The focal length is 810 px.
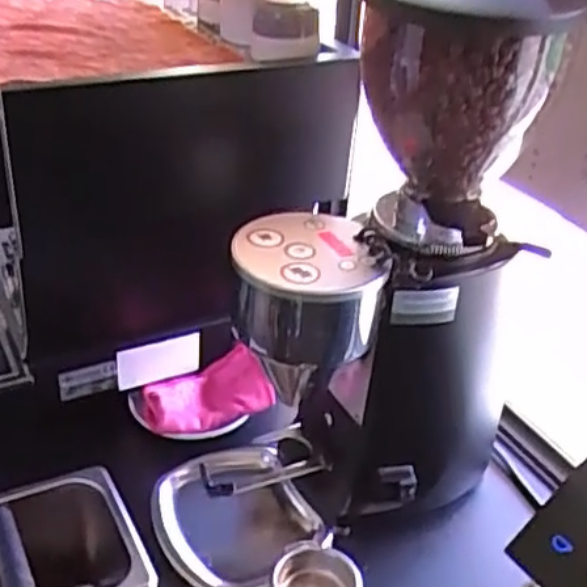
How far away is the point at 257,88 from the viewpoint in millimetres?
728

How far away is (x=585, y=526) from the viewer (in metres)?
0.43

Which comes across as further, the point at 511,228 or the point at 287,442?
the point at 287,442

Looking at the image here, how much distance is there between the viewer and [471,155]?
583 millimetres

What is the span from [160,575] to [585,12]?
0.56m

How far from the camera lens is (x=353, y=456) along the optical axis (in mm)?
741

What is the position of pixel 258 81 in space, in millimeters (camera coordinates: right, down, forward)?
(-31, -188, 722)

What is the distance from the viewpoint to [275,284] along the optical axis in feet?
1.90

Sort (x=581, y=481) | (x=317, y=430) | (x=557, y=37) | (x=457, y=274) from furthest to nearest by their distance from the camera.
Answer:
(x=317, y=430) > (x=457, y=274) > (x=557, y=37) > (x=581, y=481)

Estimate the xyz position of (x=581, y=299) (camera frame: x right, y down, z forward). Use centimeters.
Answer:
(25.5, 0.5, 72.2)

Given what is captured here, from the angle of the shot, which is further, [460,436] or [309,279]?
[460,436]

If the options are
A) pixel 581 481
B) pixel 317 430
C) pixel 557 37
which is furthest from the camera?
pixel 317 430

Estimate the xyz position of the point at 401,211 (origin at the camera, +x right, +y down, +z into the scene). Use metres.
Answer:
(0.089, -0.068, 0.672)

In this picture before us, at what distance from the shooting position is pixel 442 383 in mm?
769

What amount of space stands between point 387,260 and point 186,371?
38.0 centimetres

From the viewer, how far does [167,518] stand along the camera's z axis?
751 millimetres

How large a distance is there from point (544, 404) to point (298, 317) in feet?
0.88

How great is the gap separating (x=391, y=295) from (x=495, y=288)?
132 mm

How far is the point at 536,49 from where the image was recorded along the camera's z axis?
1.782 feet

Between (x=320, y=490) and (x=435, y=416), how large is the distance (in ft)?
0.43

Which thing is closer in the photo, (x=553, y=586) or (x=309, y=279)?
(x=553, y=586)

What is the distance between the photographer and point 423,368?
0.74 metres

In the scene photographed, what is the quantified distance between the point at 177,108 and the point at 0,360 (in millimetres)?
306
